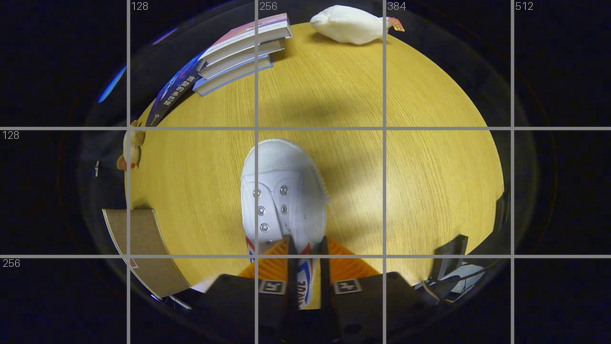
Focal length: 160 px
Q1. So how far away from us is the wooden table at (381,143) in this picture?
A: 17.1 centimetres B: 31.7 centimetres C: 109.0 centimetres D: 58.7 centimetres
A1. A

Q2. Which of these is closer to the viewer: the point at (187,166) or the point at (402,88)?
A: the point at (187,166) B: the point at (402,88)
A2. B

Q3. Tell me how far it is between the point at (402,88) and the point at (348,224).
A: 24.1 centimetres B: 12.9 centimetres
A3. A

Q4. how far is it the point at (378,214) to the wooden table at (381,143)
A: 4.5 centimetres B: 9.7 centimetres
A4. B

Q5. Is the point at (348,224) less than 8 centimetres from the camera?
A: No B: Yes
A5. A

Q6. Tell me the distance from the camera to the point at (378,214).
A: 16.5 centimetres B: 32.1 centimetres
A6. A

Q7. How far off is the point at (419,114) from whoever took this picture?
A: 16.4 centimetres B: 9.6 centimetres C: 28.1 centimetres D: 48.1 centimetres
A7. A

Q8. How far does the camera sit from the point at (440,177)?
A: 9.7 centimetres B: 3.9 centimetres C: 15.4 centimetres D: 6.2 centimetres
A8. C

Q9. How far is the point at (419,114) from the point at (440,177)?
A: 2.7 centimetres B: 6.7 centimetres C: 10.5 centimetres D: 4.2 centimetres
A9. C

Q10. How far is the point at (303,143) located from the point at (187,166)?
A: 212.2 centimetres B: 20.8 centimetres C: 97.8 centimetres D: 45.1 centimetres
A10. B

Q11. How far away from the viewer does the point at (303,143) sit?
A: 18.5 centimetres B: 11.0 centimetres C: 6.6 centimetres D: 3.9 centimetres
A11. A

